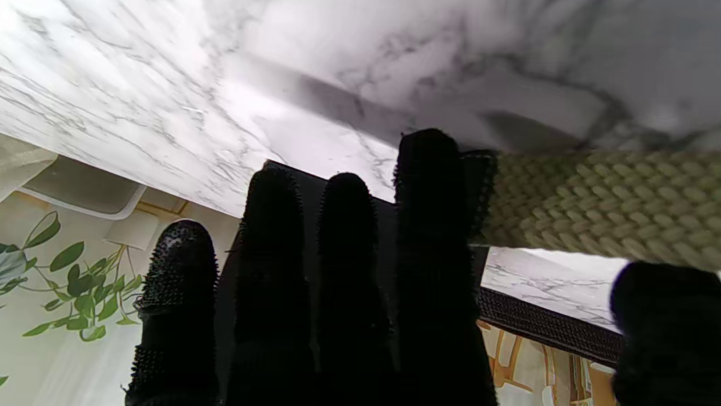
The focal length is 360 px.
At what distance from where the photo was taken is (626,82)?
8.0 cm

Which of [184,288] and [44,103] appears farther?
[44,103]

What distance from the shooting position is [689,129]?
8.6 centimetres

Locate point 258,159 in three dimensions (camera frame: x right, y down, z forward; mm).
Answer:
(-61, -26, 216)

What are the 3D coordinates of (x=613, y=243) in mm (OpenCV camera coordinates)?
(62, 10, 90)

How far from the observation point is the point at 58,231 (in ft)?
1.838

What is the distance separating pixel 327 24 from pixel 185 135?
0.161 meters

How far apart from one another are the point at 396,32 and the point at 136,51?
107 millimetres

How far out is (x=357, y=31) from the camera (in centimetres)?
9.1

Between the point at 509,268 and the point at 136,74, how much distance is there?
0.885ft

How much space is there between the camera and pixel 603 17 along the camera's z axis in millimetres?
68

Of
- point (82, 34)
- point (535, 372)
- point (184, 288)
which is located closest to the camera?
point (184, 288)

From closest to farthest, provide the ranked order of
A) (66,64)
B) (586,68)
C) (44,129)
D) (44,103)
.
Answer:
(586,68)
(66,64)
(44,103)
(44,129)

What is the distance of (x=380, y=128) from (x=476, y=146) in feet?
0.113

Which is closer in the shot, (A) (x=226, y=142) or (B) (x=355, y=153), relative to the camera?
(B) (x=355, y=153)

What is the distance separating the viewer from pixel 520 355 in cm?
83.3

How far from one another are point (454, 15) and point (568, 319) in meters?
0.432

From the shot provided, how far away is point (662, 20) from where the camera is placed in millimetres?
65

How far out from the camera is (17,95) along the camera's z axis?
0.247m

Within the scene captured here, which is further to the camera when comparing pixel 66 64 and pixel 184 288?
pixel 66 64

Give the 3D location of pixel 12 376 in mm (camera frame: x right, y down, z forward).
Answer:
(-489, 243, 480)

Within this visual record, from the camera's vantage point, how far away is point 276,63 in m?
0.114

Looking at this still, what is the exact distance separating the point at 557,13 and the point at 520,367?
3.008 ft
